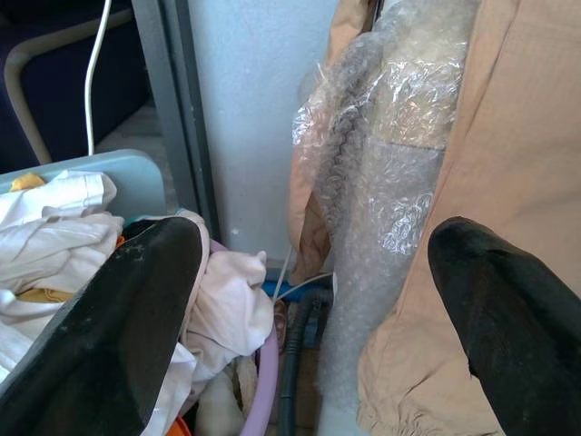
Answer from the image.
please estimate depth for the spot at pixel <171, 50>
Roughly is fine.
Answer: It's 27 inches away.
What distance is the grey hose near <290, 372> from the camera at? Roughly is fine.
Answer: That's 35 inches.
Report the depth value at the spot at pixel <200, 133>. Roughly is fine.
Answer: The spot at pixel <200, 133> sits about 32 inches away.
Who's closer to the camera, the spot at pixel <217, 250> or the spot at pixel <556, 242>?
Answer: That's the spot at pixel <556, 242>.
